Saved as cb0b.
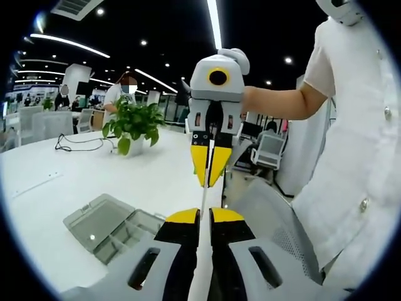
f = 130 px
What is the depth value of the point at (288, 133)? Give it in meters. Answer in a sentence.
Measured from the camera, the point at (288, 133) is 2.49 meters away.
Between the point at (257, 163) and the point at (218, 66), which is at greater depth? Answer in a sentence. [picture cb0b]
Between the point at (257, 163) and the point at (218, 66), the more distant from the lens is the point at (257, 163).
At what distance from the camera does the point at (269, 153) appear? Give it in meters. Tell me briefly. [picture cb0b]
The point at (269, 153) is at a depth of 2.19 meters.
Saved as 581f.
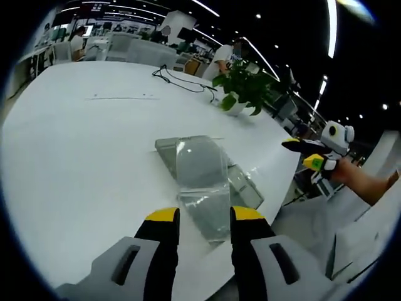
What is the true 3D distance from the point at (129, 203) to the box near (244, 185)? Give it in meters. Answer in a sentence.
The real-world distance between the point at (129, 203) and the box near (244, 185) is approximately 0.26 meters.
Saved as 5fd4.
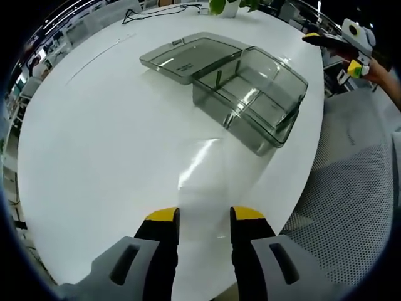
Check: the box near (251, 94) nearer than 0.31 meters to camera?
yes
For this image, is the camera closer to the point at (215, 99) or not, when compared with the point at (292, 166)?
yes
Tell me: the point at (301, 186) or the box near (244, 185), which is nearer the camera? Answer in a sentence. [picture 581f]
Between the point at (301, 186) and the box near (244, 185), the one more in the foreground is the box near (244, 185).
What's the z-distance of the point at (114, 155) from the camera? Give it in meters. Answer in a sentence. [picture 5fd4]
From the look of it, the point at (114, 155) is 0.14 meters from the camera.
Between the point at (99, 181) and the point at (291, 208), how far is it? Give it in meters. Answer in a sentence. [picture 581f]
A string stretched from the point at (291, 208) to the point at (99, 181) would measure 0.50 meters.
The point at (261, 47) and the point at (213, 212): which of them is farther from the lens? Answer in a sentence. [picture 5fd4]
Looking at the point at (261, 47) and the point at (213, 212), the one further back is the point at (261, 47).
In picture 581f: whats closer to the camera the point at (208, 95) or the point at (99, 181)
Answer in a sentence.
The point at (208, 95) and the point at (99, 181) differ in depth, and the closer of them is the point at (99, 181).
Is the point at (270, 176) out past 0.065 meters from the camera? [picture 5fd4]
yes
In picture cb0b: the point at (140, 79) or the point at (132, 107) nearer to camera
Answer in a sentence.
When the point at (140, 79) and the point at (132, 107) are compared by distance to the camera, the closer is the point at (132, 107).
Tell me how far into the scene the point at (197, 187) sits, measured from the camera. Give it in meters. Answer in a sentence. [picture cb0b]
The distance between the camera and the point at (197, 187) comes out to 0.52 meters.
